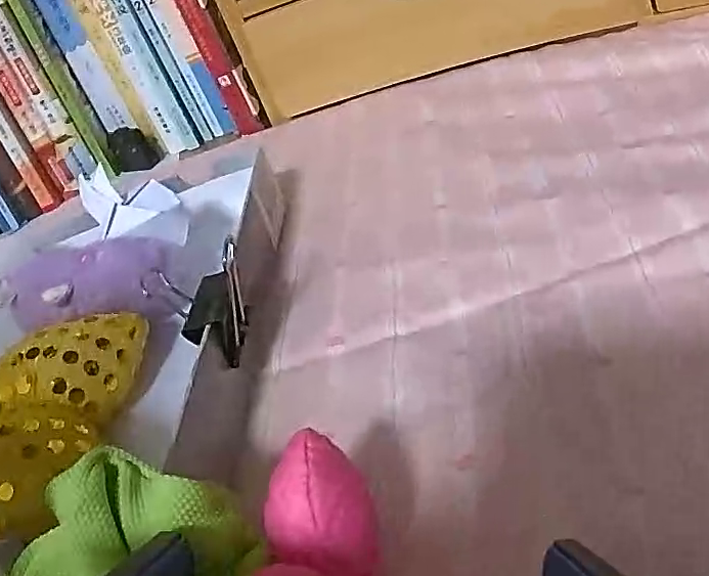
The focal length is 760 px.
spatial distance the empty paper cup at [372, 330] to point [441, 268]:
not in view
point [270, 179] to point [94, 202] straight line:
89 mm
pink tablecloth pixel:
[639, 325]
